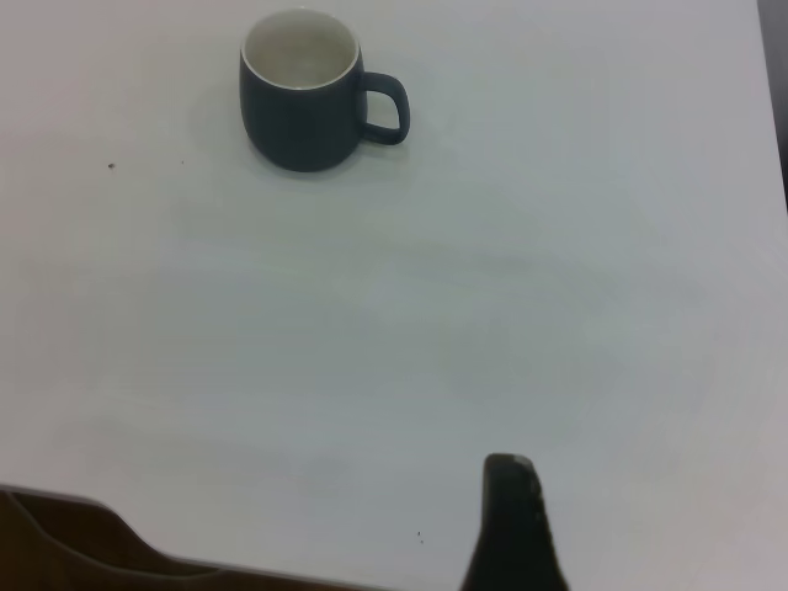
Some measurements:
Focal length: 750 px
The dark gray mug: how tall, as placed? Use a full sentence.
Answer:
The dark gray mug rises 82 mm from the tabletop.
